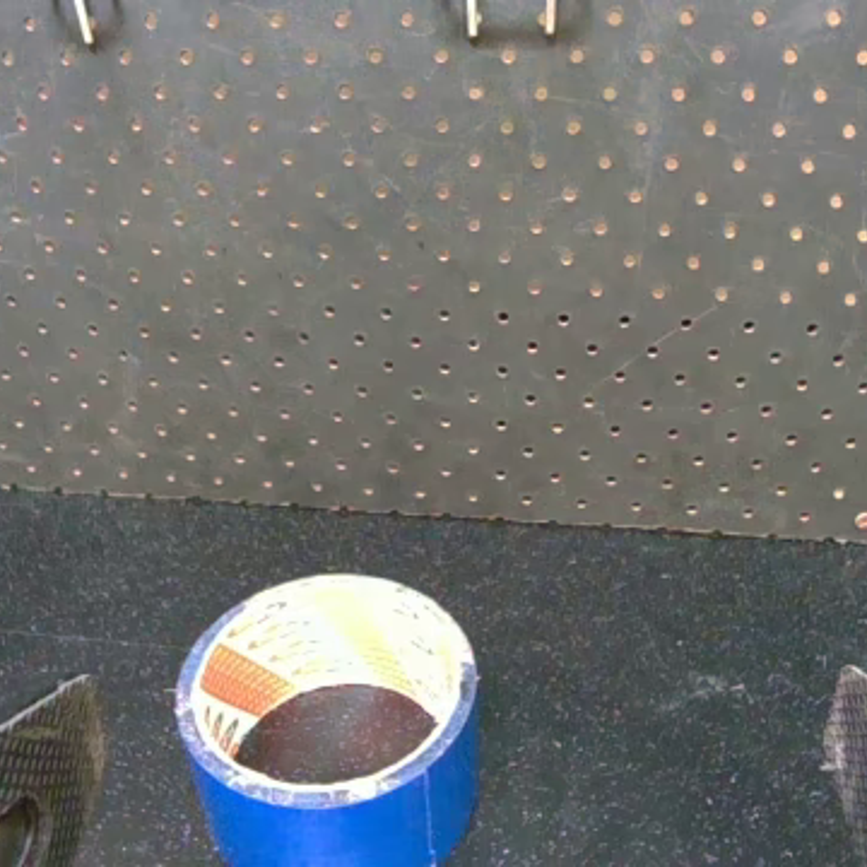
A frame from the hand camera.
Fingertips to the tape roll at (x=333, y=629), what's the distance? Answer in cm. 19.2
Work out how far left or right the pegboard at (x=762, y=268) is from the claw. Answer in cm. 11.3 right
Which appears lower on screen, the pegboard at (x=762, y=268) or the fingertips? the fingertips
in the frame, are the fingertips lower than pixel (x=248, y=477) yes
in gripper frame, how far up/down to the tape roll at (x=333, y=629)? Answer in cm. 11.9 down
